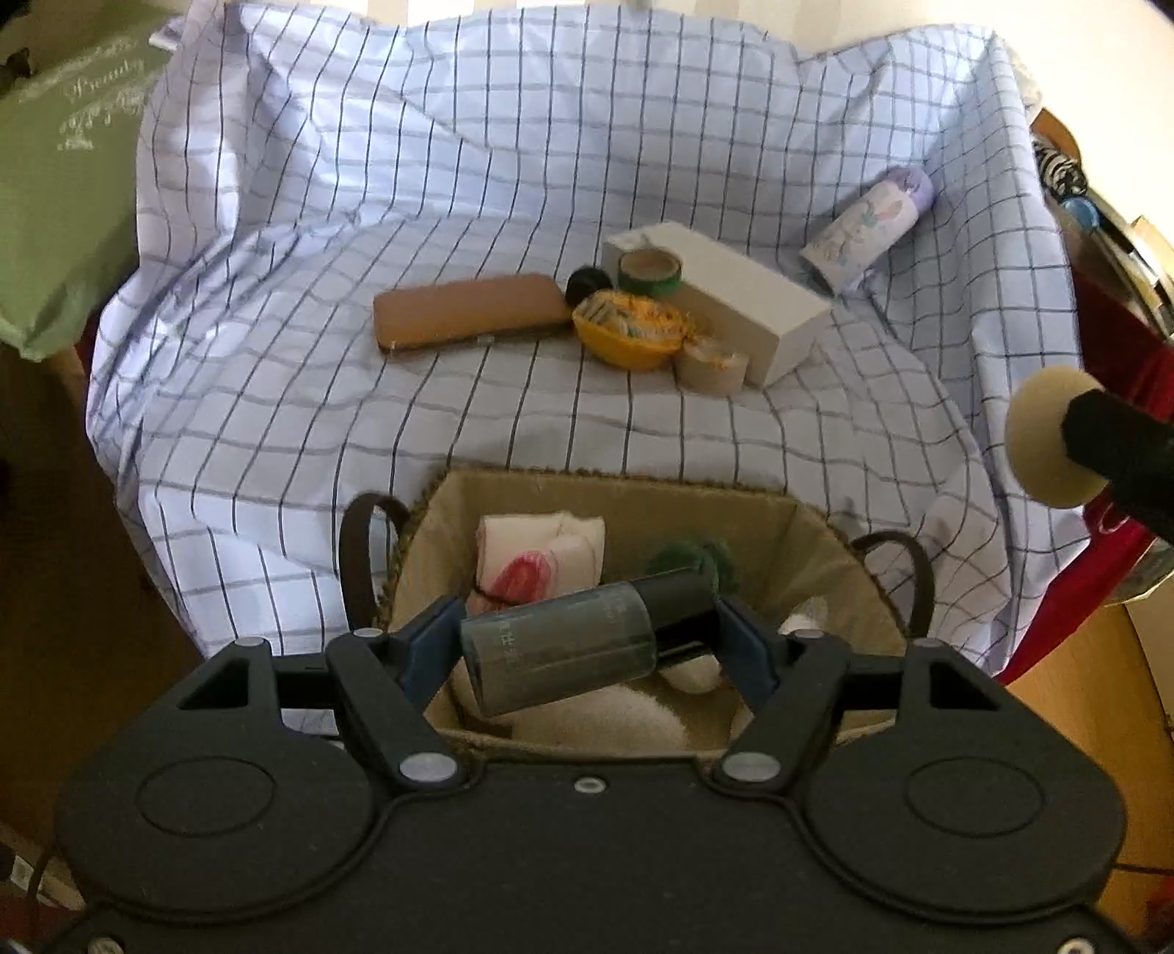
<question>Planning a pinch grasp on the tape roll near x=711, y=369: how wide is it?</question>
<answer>The tape roll near x=711, y=369: about 5.0 centimetres.</answer>
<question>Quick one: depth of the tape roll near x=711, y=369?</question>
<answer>The tape roll near x=711, y=369 sits about 36.4 centimetres away.</answer>
